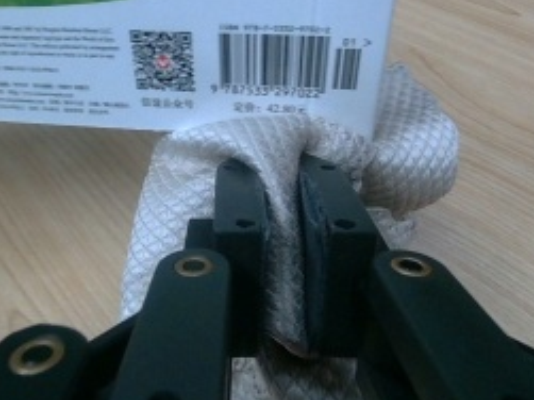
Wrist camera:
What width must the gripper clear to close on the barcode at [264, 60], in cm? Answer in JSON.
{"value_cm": 1.1}

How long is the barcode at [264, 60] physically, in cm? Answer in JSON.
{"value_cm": 2.3}

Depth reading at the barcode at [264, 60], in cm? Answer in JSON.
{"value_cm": 10.1}

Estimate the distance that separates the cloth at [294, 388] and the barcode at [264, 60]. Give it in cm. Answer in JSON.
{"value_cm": 6.6}

